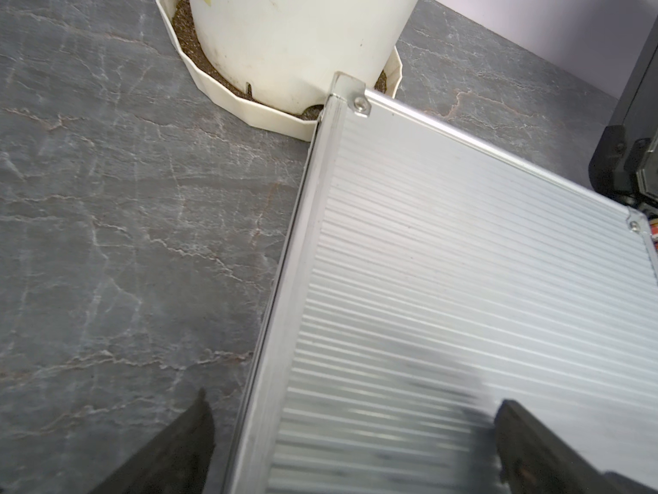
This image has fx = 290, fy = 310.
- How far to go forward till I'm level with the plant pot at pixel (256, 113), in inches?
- roughly 5.1 inches
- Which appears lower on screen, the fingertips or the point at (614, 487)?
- the point at (614, 487)
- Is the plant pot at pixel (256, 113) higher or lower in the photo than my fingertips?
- higher
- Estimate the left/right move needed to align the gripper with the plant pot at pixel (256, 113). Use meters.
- left: 0.054 meters
